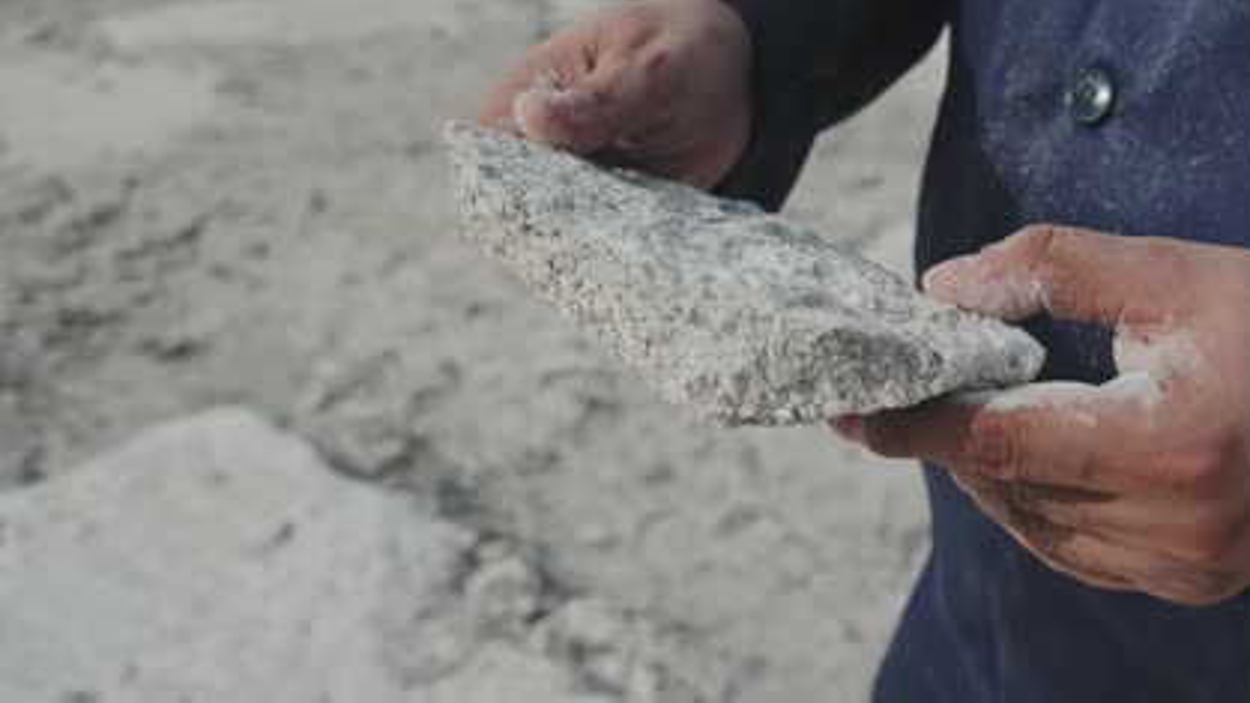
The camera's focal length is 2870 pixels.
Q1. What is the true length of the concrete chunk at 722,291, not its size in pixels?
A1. approx. 17.0cm

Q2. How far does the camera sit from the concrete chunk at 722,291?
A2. approx. 79.8cm

